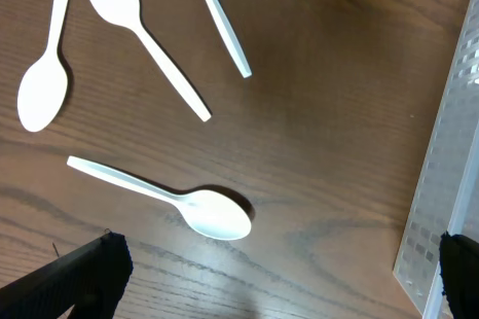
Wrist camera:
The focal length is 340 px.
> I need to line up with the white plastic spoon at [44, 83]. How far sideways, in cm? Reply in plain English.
Measured left/right from the fingertips, the white plastic spoon at [44, 83] sits 19.9 centimeters left.
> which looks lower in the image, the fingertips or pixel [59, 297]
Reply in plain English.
In the image, pixel [59, 297] appears lower than the fingertips.
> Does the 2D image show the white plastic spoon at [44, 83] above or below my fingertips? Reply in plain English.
The white plastic spoon at [44, 83] appears above the fingertips in the 2D image.
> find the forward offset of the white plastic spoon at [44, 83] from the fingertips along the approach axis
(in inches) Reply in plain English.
To be level with the white plastic spoon at [44, 83], the gripper must still advance 7.8 inches.
